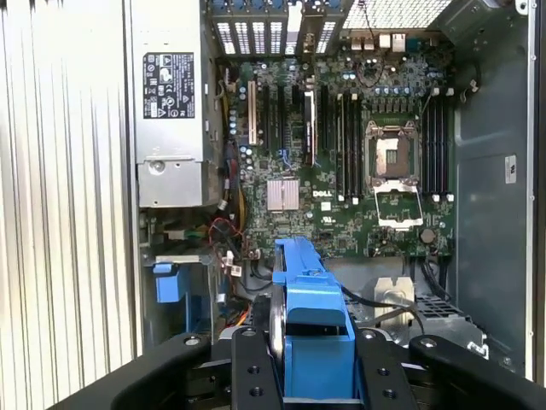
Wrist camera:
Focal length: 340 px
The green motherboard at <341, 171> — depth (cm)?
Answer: Roughly 48.3 centimetres
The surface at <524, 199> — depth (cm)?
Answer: Roughly 35.3 centimetres
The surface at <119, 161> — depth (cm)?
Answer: Roughly 51.3 centimetres
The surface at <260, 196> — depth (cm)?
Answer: Roughly 49.4 centimetres
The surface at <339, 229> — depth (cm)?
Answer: Roughly 49.8 centimetres
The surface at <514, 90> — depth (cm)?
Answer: Roughly 36.8 centimetres
